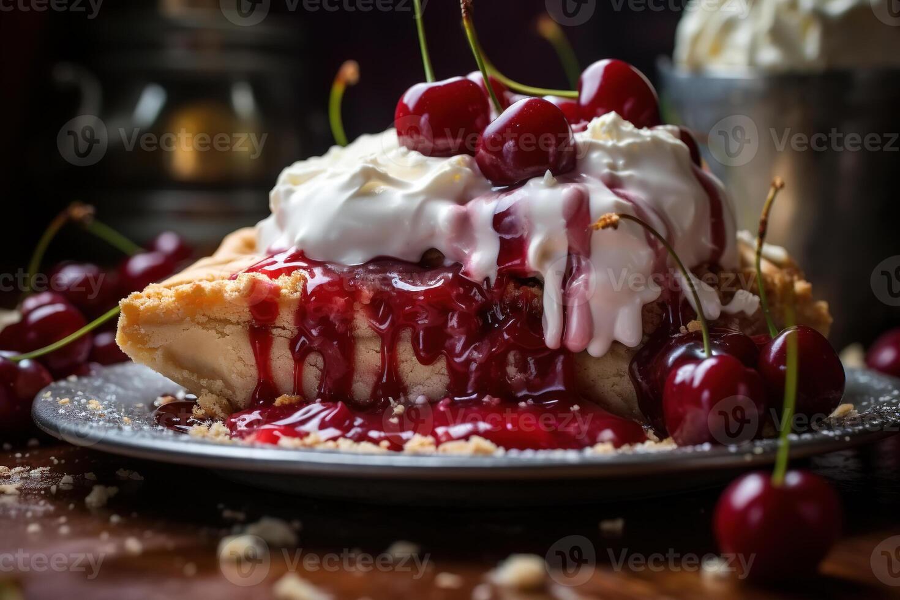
Please estimate the real-world length of the golden pastry crust, taking its longest visible dimension. Tell me briefly. 15.0 cm end to end.
Give the true size of the whipped cream swirl @ (542, 214) along its longest axis. Tell me briefly. I'd put the whipped cream swirl @ (542, 214) at 9.8 cm.
Before the grasp: does the fresh cherry @ (777, 523) fit within a 3.8 cm grip aperture? Write 1 for yes and 0 for no. 1
